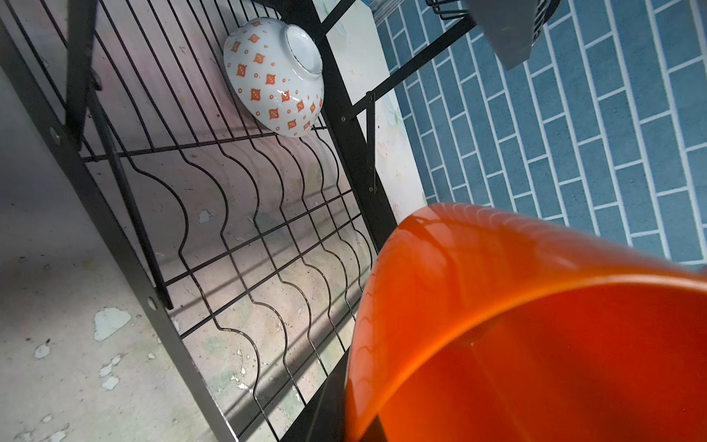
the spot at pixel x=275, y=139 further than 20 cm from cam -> Yes.
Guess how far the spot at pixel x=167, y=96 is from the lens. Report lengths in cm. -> 22.2 cm.
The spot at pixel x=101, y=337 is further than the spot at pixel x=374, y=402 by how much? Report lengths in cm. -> 11.2 cm.
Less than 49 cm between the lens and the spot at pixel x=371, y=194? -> Yes.
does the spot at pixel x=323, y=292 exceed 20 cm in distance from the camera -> Yes.
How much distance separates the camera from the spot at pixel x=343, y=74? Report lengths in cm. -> 46.2 cm.
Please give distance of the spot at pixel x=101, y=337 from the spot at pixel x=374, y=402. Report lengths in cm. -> 20.8 cm.
